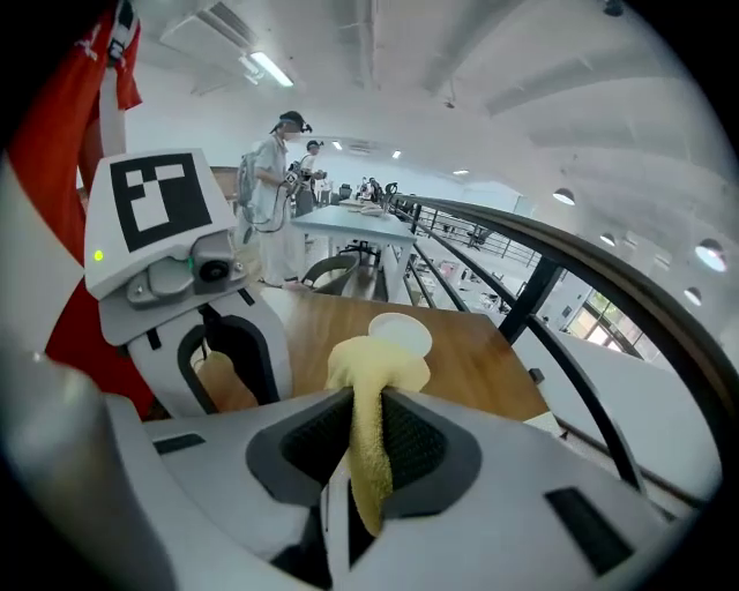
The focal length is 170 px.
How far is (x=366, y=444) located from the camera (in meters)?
0.094

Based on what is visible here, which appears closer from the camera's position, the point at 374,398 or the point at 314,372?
the point at 374,398

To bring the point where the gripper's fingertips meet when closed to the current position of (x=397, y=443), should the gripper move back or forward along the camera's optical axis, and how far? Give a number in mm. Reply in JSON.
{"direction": "back", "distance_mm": 22}

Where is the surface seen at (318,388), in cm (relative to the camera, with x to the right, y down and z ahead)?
(-6.9, 12.1, 21.6)

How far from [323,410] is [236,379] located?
0.688ft

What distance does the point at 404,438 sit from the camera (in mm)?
79

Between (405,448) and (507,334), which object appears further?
(507,334)

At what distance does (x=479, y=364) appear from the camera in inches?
11.55

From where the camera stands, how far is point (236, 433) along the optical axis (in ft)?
0.147

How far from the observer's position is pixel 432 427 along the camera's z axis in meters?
0.063

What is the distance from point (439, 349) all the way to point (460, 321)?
13.1cm

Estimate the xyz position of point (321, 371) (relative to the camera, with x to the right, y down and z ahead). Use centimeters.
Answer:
(-6.9, 10.5, 24.0)

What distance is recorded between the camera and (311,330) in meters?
0.302

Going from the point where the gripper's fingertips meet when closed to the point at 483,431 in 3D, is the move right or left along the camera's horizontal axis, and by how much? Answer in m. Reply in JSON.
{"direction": "right", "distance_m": 0.052}

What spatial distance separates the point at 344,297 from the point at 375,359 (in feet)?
0.970

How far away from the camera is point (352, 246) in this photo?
256.3 centimetres

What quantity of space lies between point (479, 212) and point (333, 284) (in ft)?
2.116

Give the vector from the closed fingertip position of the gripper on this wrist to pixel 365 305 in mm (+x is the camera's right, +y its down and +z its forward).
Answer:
(0, -40, 283)

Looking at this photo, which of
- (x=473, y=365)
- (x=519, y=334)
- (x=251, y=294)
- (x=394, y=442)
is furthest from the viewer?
(x=519, y=334)

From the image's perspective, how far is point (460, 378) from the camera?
263 millimetres

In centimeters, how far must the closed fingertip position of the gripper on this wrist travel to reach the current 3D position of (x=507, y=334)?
54.4

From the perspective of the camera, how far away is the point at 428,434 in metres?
0.063

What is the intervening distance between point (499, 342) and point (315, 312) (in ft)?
1.409

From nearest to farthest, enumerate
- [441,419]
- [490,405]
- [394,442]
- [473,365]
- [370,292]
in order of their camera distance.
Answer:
[441,419] < [394,442] < [490,405] < [473,365] < [370,292]

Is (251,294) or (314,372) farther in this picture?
(314,372)

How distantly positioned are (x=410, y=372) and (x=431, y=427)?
5.8 cm

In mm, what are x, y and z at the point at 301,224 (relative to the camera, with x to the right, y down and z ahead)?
(-399, -451, 953)
